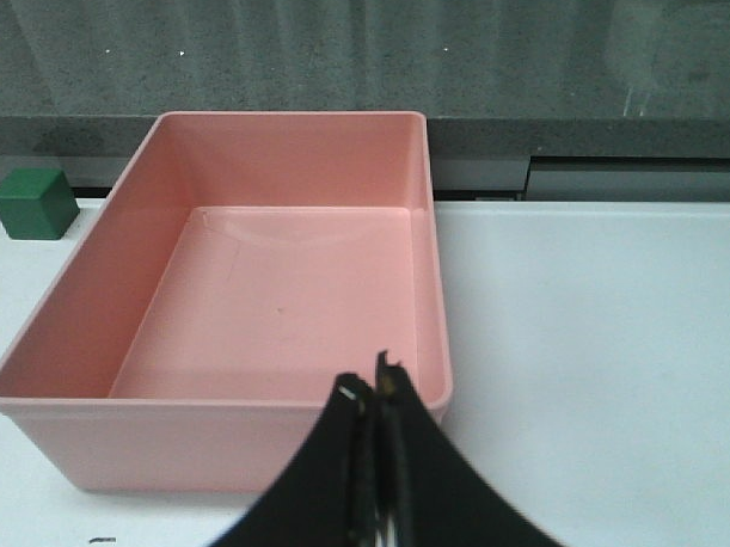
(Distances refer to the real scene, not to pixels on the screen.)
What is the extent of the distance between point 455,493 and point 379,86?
55.0 centimetres

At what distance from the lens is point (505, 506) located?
0.071 meters

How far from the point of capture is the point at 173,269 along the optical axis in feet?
1.695

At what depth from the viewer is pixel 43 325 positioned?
13.61 inches

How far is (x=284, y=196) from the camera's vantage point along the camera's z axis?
22.65 inches

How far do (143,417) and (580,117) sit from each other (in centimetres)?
43.2

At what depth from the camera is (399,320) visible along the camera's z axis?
0.469m

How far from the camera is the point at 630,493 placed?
14.39 inches

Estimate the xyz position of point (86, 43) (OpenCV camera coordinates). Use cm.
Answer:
(-31.8, -26.3, 66.9)

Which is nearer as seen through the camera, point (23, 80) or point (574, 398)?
point (574, 398)

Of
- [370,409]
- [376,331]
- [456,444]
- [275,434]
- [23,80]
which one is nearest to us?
[370,409]

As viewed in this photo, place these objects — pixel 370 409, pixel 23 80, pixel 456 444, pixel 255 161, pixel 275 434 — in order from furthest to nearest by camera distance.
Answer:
pixel 23 80 → pixel 255 161 → pixel 456 444 → pixel 275 434 → pixel 370 409

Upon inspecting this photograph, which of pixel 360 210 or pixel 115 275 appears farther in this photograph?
pixel 360 210

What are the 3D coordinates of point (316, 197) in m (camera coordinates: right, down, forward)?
(-0.048, -0.074, 0.574)

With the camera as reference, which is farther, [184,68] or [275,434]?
[184,68]

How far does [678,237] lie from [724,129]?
10.1 centimetres

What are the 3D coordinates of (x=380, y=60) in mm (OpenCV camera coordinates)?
(17, -229, 627)

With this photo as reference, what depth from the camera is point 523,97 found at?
55.6cm

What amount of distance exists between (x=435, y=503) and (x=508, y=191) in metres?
0.557

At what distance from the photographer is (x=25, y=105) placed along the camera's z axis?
55.9 cm

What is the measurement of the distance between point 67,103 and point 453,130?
0.368 m

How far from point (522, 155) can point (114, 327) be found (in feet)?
1.282

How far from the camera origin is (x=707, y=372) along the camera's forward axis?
43.2cm
